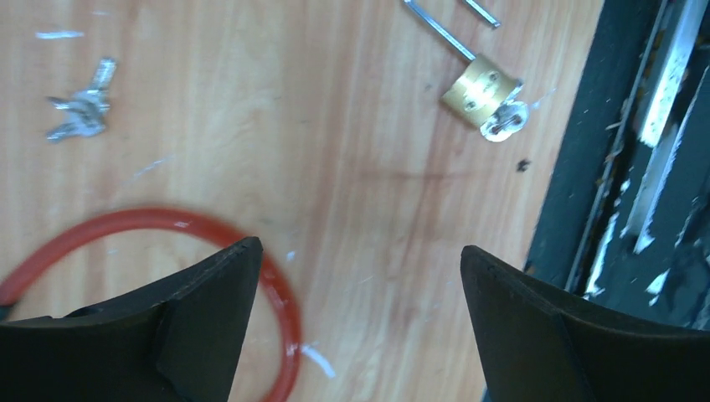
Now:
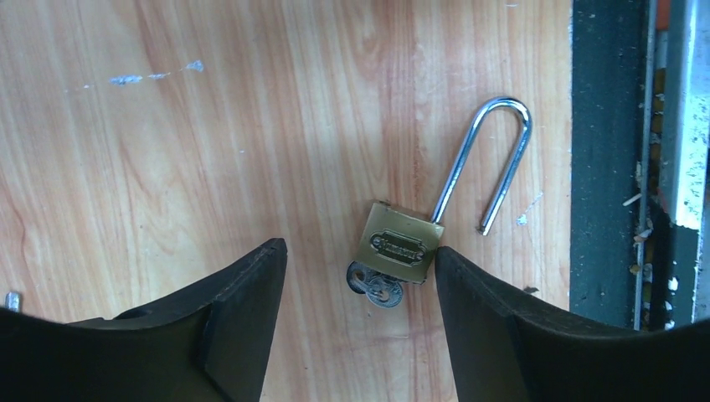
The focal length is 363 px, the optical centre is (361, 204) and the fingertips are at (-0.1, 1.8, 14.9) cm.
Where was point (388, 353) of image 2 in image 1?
[403, 188]
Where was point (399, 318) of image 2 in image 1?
[419, 161]
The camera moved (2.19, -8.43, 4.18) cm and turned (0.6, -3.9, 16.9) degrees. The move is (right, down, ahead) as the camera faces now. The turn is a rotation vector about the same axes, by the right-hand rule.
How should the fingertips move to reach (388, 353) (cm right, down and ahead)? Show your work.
Match in image 1: (403, 188)
Lens distortion: small
Without the rotation = (403, 188) rotated by (-0.6, 3.9, -16.9) degrees = (422, 176)
Disparity in y = 176 − 353 = -177 px
Pixels from centre = 176 − 204 = -28 px
Depth = (focal length × move down − pixels from centre × move ahead) / disparity = (363 × (-8.43) − (-28) × 4.18) / (-177) = (-3060.09 − (-117.04)) / (-177) = -2943.05 / (-177) = 16.6 cm
Right of the camera = (x − centre x) × depth / focal length = (388 − 361) × 16.6 / 363 = 1.2 cm
Down from the camera = (y − centre y) × depth / focal length = (353 − 204) × 16.6 / 363 = 6.8 cm
From the fingertips = (right, down, depth) − fingertips = (1.2, 6.8, 16.6) − (-0.1, 1.8, 14.9) = (1.3, 5.0, 1.7) cm
Between the fingers? no
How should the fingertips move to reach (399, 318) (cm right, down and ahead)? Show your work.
Match in image 1: (419, 161)
Lens distortion: small
Without the rotation = (419, 161) rotated by (-0.6, 3.9, -16.9) degrees = (429, 146)
Disparity in y = 146 − 318 = -172 px
Pixels from centre = 146 − 204 = -58 px
Depth = (focal length × move down − pixels from centre × move ahead) / disparity = (363 × (-8.43) − (-58) × 4.18) / (-172) = (-3060.09 − (-242.44)) / (-172) = -2817.65 / (-172) = 16.4 cm
Right of the camera = (x − centre x) × depth / focal length = (399 − 361) × 16.4 / 363 = 1.7 cm
Down from the camera = (y − centre y) × depth / focal length = (318 − 204) × 16.4 / 363 = 5.2 cm
From the fingertips = (right, down, depth) − fingertips = (1.7, 5.2, 16.4) − (-0.1, 1.8, 14.9) = (1.8, 3.4, 1.5) cm
Between the fingers? no
